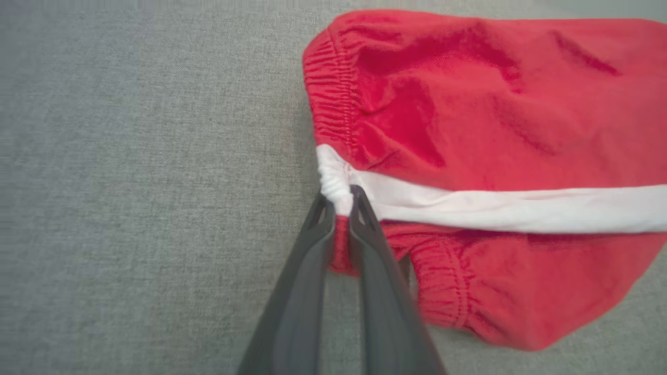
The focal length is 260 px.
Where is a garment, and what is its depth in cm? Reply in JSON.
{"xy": [490, 119], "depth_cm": 11.4}
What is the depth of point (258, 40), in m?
0.16
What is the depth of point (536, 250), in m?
0.12
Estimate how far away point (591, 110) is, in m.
0.13
